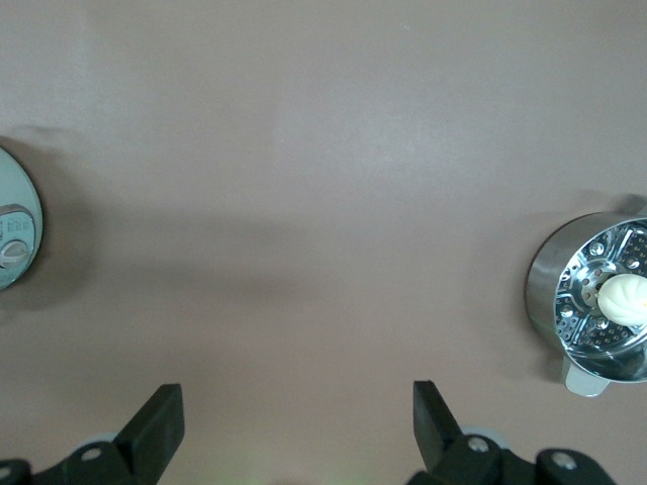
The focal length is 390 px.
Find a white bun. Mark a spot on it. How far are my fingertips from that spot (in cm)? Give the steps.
Where the fingertips would meet: pixel (300, 386), depth ~ 16.4 cm
White bun: pixel (622, 298), depth ~ 57.7 cm
Forward = object depth - fingertip depth = 57.7 - 16.4 = 41.3 cm
Right of the fingertips ~ 45.2 cm
Down from the fingertips ~ 2.1 cm
Straight-line distance = sqrt(forward**2 + right**2 + down**2) = sqrt(41.3**2 + 45.2**2 + 2.1**2) = 61.3 cm
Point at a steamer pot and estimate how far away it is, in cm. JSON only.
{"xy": [546, 293], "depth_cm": 55.2}
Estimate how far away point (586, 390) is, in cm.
57.2
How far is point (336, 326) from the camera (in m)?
0.620
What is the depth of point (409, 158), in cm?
57.7
